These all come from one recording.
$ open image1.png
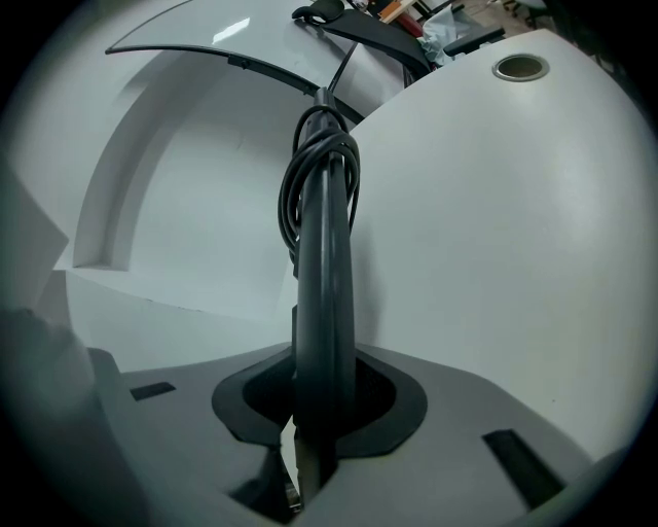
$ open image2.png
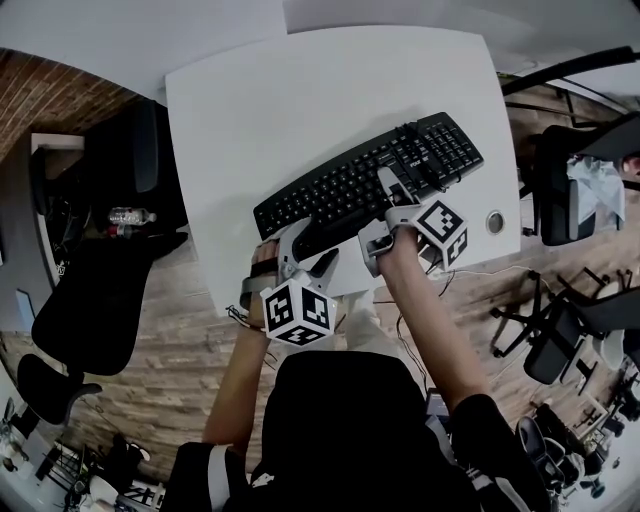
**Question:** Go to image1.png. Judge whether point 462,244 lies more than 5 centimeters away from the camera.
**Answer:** yes

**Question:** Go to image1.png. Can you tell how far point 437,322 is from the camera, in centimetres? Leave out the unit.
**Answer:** 10.6

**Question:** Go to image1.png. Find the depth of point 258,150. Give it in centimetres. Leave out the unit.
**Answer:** 53.5

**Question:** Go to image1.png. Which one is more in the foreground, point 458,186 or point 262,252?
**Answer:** point 458,186

